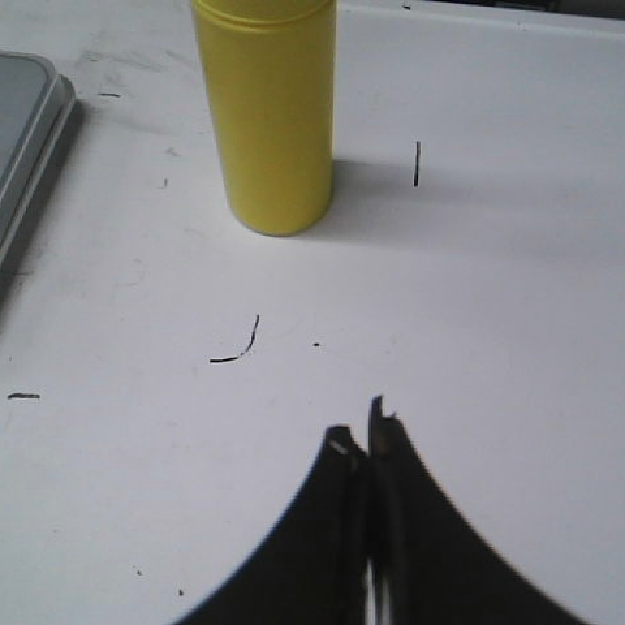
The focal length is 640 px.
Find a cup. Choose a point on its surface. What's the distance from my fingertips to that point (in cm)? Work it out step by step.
Where the fingertips would meet: pixel (370, 473), depth: about 11.7 cm
Cup: pixel (267, 51), depth: about 26.7 cm
Ahead = object depth - fingertip depth = 26.7 - 11.7 = 15.0 cm
Right of the fingertips: about -3.9 cm
Down from the fingertips: about -13.4 cm
Total distance = sqrt(ahead^2 + right^2 + down^2) = sqrt(15.0^2 + (-3.9)^2 + (-13.4)^2) = 20.5 cm
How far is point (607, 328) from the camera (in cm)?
36.1
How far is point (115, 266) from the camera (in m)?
0.363
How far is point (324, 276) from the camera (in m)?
0.369
